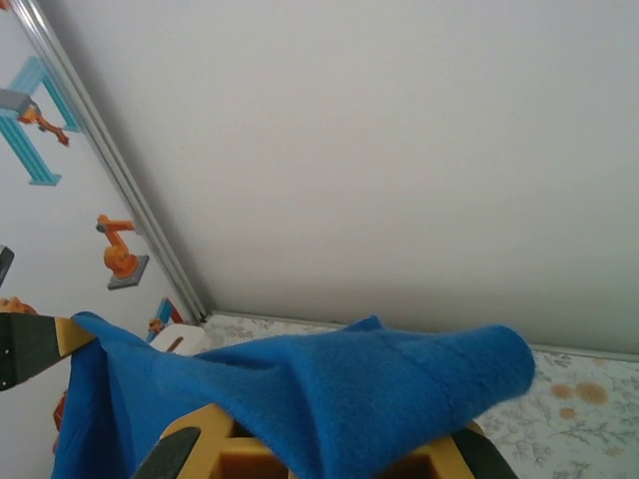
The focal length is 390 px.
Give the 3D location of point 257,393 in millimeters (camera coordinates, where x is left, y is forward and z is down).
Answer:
(12, 75, 30)

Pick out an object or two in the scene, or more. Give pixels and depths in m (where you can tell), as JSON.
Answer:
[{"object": "cloth", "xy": [349, 400]}, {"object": "white tissue box", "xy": [178, 340], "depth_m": 0.866}]

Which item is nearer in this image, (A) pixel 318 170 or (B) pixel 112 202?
(A) pixel 318 170

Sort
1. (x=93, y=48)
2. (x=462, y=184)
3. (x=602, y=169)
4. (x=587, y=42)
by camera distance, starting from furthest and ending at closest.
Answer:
(x=93, y=48) → (x=462, y=184) → (x=602, y=169) → (x=587, y=42)

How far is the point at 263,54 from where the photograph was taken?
0.639 m

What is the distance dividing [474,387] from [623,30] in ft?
1.805

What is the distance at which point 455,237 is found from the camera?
26.44 inches

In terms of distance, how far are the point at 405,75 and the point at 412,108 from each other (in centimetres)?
4.8

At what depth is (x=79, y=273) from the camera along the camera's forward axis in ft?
2.691

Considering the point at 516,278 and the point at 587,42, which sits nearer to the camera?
the point at 587,42

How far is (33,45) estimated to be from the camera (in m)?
0.742

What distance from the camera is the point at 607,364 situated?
24.93 inches

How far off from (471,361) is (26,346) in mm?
384

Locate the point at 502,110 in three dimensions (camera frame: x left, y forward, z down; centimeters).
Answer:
(-24.9, 53.3, -17.5)

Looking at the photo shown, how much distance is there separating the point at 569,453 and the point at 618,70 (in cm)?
50.4

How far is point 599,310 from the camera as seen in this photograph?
63.4 cm

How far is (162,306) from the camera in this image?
101.0cm

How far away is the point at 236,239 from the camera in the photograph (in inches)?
36.33
